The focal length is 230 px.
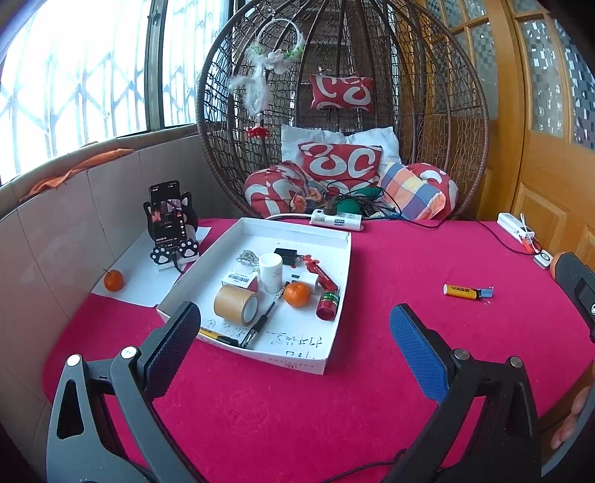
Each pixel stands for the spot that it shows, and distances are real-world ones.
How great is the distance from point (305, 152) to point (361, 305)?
2.505 feet

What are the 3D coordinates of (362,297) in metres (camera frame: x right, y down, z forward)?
(0.112, 0.089, 0.357)

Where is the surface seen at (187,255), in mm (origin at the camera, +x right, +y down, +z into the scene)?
(-217, 24, 432)

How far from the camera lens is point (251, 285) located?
34.7 centimetres

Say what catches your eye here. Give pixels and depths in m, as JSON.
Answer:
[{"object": "wicker hanging chair", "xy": [335, 112], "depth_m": 1.025}, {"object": "white tray", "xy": [337, 260], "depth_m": 0.443}, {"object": "white cup", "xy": [271, 272], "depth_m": 0.343}, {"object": "paw stand", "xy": [189, 249], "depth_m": 0.429}, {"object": "small orange", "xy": [113, 279], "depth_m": 0.341}, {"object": "power strip", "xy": [337, 220], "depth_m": 0.543}]

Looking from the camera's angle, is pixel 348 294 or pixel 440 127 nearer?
pixel 348 294

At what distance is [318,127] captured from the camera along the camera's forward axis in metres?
1.063

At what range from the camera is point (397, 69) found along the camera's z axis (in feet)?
2.547

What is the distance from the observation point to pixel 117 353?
23.9cm

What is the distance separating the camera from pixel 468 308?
300mm

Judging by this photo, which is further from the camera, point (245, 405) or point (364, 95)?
point (364, 95)

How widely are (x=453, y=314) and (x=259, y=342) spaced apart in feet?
1.018

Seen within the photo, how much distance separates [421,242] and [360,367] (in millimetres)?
362

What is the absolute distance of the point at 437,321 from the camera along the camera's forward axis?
0.960 feet

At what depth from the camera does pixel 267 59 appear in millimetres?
567

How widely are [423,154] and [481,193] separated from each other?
1.058 ft

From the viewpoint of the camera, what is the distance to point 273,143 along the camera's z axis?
3.176 feet

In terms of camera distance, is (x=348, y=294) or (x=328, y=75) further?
(x=328, y=75)
